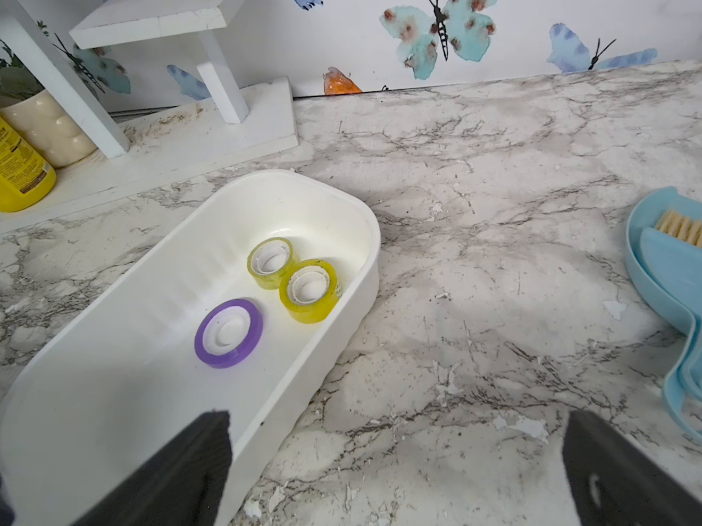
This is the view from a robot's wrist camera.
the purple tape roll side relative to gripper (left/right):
left
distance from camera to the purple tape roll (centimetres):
29
